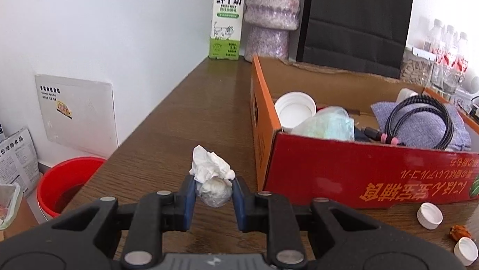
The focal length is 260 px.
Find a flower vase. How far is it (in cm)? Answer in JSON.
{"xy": [273, 10], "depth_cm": 52.3}
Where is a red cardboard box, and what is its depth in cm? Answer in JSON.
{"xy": [339, 174], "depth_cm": 17.1}
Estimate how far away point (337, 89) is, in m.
0.38
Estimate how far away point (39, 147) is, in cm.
110.6
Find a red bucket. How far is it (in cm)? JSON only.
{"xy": [68, 184], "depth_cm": 90.2}
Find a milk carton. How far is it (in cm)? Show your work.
Pixel: (228, 14)
Edges: (212, 11), (243, 13)
Apparent span = sqrt((243 - 212)^2 + (13 - 11)^2) = 31 px
Actual span ≈ 7.1 cm
Depth = focal length * actual span / apparent span = 260 * 7.1 / 31 = 59.5 cm
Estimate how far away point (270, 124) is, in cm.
18.2
